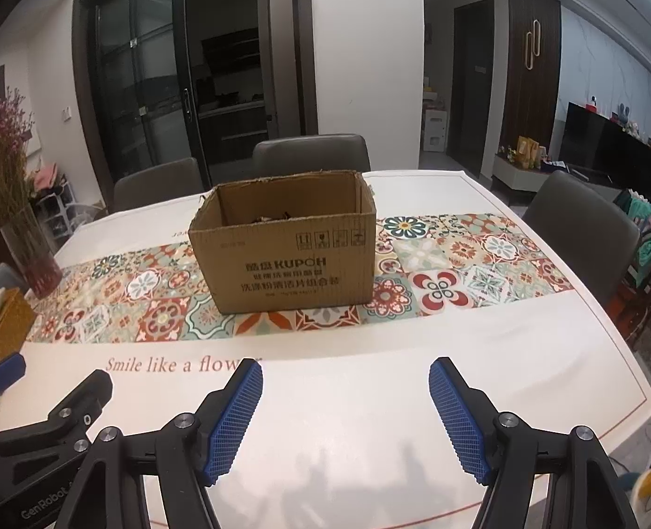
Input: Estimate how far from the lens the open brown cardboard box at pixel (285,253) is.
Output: ~35.6 cm
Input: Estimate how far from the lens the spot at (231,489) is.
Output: ~22.3 cm
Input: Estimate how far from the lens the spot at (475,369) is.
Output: ~31.6 cm
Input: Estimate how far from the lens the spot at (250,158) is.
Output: ~354.8 cm
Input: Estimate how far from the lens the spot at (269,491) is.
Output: ~22.3 cm
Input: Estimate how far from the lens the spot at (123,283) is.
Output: ~51.7 cm
